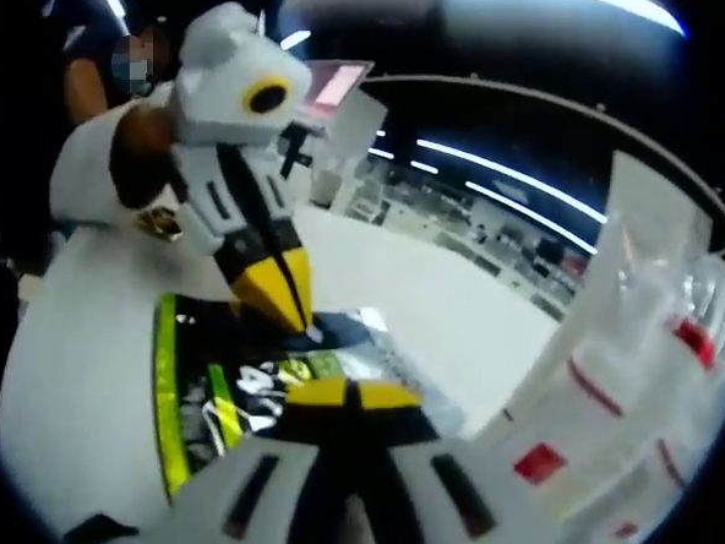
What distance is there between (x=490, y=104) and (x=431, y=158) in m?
2.168

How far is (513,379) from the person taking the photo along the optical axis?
220 mm

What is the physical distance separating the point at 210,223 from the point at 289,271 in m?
0.054

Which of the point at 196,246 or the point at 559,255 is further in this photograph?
the point at 559,255

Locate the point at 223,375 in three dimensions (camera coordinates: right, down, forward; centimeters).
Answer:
(-6.3, 4.7, 9.7)

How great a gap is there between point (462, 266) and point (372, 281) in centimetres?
55.8

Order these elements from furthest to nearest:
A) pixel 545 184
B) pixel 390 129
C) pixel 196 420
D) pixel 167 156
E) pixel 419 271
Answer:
1. pixel 390 129
2. pixel 545 184
3. pixel 419 271
4. pixel 167 156
5. pixel 196 420

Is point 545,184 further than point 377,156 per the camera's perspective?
No

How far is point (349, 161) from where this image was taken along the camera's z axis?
3849 millimetres

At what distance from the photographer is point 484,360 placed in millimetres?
232

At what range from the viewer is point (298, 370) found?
12.4cm

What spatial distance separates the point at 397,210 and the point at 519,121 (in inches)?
86.13

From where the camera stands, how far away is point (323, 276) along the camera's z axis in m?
0.255

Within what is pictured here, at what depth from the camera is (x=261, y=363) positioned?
11.6 centimetres

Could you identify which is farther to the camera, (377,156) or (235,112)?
(377,156)

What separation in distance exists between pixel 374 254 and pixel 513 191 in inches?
206.17

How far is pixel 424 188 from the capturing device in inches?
202.34

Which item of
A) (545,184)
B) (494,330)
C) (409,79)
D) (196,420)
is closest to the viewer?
(196,420)

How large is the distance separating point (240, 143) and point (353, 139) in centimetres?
478.6

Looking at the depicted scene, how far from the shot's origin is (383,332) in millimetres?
193

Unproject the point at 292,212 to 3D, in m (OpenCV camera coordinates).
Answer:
(-0.047, -0.040, 0.163)

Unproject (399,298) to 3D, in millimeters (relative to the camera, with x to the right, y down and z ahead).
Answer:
(43, 30, 294)

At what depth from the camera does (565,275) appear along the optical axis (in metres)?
3.698
